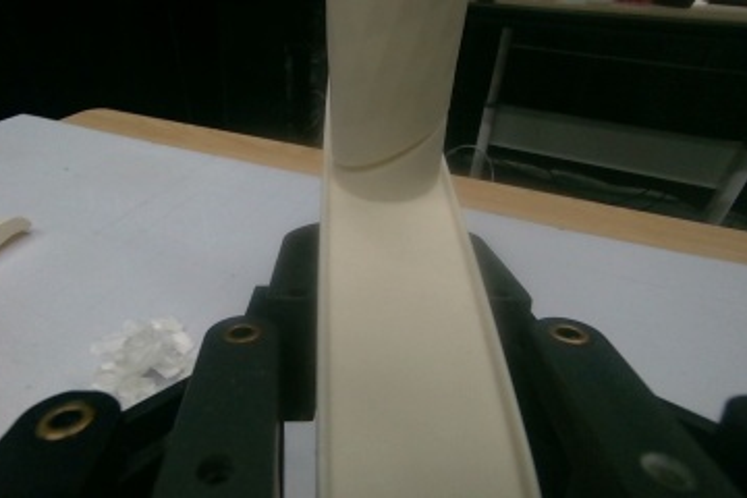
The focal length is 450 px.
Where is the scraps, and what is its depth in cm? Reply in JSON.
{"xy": [144, 353], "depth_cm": 23.0}
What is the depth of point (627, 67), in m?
1.301
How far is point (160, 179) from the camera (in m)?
0.402
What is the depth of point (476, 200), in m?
0.418
